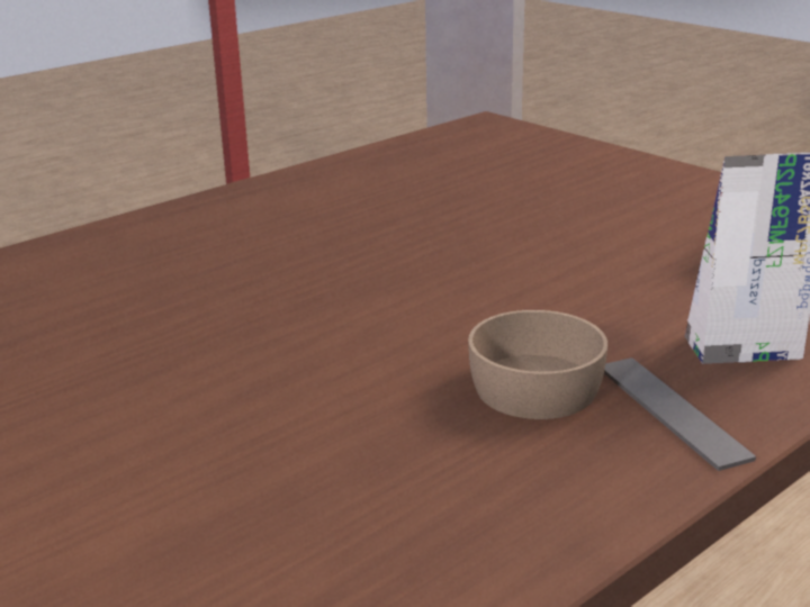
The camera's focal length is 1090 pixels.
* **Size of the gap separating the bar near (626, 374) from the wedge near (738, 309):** 4.1 cm
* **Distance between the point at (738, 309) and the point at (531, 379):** 16.0 cm
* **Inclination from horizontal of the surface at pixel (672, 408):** 0°
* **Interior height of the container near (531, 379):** 3.1 cm
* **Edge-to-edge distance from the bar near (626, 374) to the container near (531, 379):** 1.0 cm
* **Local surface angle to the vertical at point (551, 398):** 8°
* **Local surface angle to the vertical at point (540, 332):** 6°
